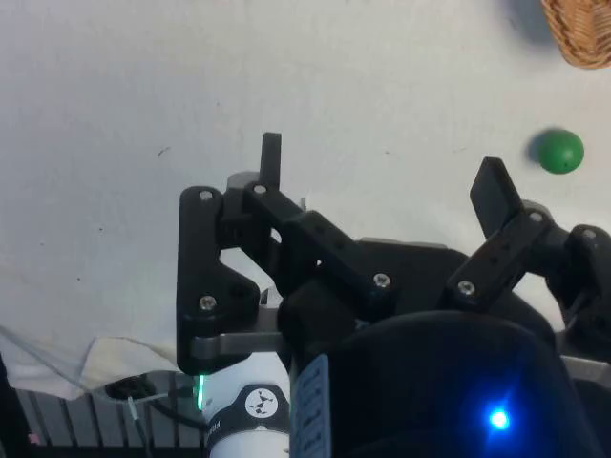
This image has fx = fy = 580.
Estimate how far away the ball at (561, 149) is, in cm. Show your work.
Real span ≈ 4.2 cm
Opposite edges: (561, 130), (561, 174)
Apparent span = 174 - 130 = 44 px
Depth = focal length * real span / apparent span = 580 * 4.2 / 44 = 55.4 cm
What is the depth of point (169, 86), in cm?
53.5
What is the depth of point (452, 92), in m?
0.553
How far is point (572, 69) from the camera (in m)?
0.542
